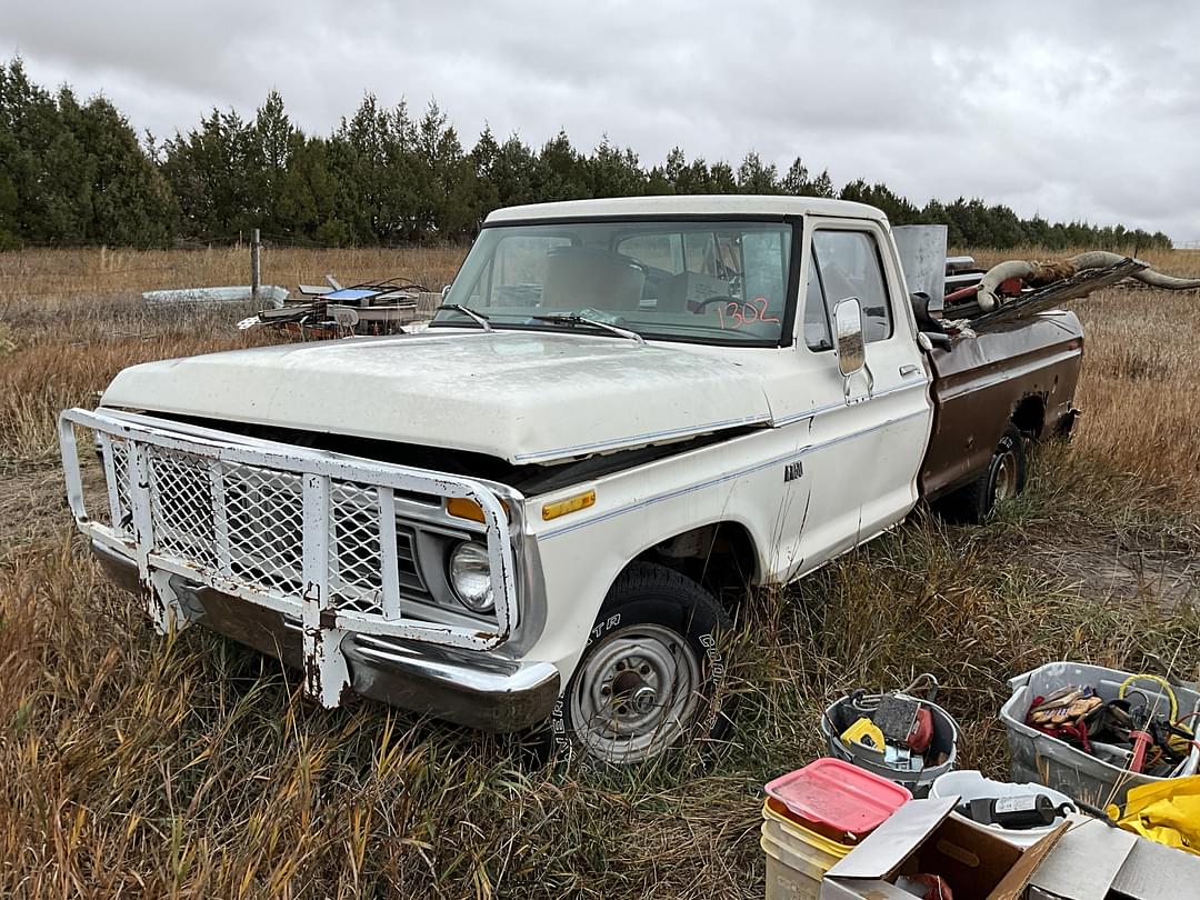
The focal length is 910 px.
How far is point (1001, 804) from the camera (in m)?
2.40
